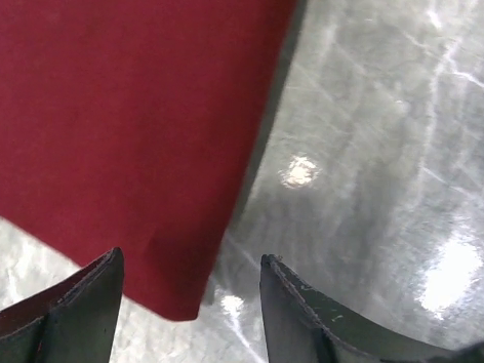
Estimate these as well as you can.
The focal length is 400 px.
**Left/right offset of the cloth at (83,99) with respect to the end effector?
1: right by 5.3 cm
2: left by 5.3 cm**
2: left by 5.3 cm

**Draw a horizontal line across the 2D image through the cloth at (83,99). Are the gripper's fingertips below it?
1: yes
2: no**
1: yes

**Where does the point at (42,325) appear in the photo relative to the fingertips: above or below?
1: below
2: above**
1: below

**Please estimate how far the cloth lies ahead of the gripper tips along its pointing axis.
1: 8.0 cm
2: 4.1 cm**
1: 8.0 cm

